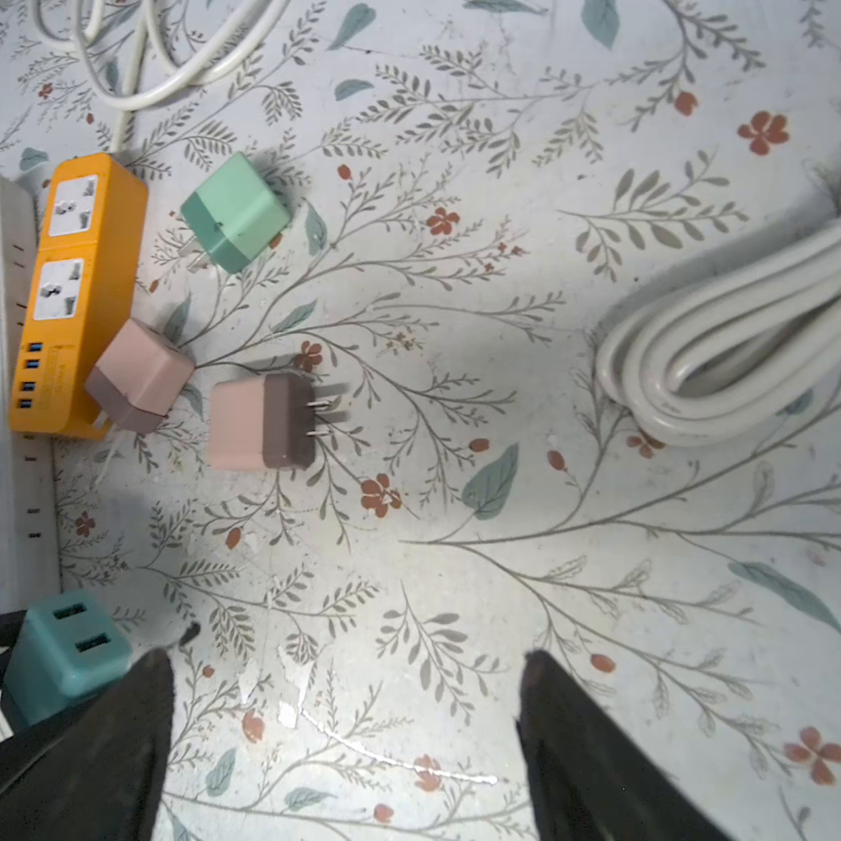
To get my fingers lined up with the mint green plug at (233, 210), which way and how far do I move sideways? Maybe 6.3 centimetres to the left.
How far am I from the white power strip at (17, 229), measured at the fingertips? Around 36.8 centimetres to the white power strip at (17, 229).
Tell me how much farther the gripper must advance to line up with the mint green plug at (233, 210). 20.3 centimetres along the approach axis.
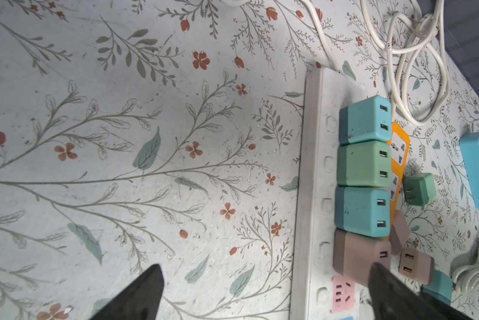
To get my fingers lined up with the strip at (317, 164), which way and how far do I move sideways? Maybe 5.6 centimetres to the right.
Tell me how much farther the gripper must advance to line up with the strip at (317, 164). 12.7 centimetres along the approach axis.
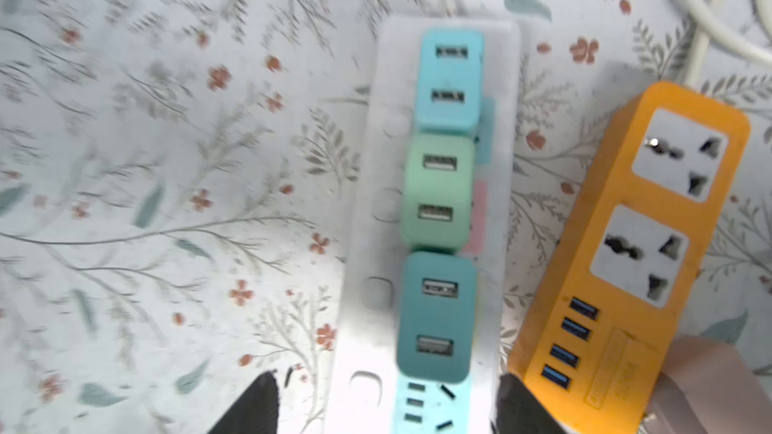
To get my fingers lined up with the white power strip at (356, 365), which way and how far do I move sideways? Maybe 1.7 centimetres to the left.
Tell me how much farther the gripper must advance to line up with the orange power strip at (636, 246). 6.9 centimetres along the approach axis.
